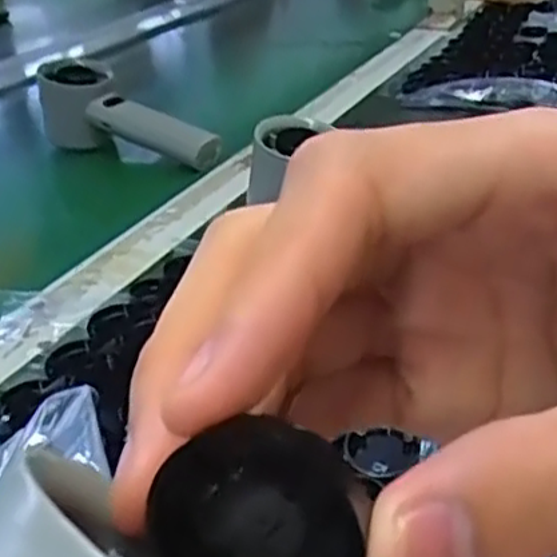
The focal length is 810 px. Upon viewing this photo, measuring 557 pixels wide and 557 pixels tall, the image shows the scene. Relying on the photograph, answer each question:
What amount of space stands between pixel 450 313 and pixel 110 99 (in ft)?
1.762

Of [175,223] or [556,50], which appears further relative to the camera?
[556,50]

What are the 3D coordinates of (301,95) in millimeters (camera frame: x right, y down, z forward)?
(27, -214, 949)

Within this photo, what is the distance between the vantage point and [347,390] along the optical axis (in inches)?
6.29

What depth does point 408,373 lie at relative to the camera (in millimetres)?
160

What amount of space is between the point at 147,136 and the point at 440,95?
0.253 metres

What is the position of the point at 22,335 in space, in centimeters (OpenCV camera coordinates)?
(-12.9, 2.9, 41.8)

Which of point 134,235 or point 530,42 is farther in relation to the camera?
point 530,42

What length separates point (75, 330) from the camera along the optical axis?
415 mm

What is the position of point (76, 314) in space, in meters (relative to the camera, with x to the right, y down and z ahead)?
(-0.104, 0.019, 0.428)

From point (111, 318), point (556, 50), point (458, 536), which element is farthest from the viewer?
point (556, 50)

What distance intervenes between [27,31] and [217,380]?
1772 millimetres

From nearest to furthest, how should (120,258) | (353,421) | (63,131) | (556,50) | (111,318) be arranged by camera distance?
(353,421) → (111,318) → (120,258) → (63,131) → (556,50)

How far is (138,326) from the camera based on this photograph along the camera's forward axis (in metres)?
0.405

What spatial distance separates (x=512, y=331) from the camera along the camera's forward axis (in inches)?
6.20

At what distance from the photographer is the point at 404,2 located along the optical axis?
4.185 ft

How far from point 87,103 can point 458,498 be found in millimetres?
592

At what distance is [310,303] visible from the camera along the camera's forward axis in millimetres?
115

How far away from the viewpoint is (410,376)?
160 millimetres

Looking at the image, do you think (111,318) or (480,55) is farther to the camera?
(480,55)

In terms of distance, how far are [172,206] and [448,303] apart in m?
0.405

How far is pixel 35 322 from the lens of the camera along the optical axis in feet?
1.400

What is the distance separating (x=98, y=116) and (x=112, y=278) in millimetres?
229
